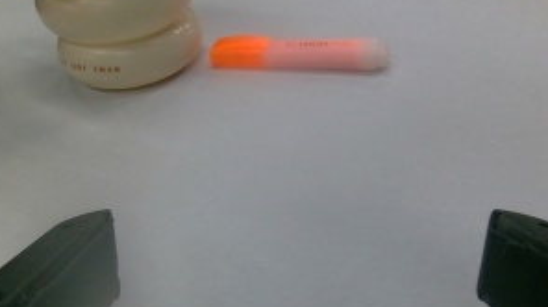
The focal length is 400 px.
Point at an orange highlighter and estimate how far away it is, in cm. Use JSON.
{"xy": [245, 50], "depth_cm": 27.4}
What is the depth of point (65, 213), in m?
0.196
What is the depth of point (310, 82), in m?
0.260
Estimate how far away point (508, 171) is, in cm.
18.7
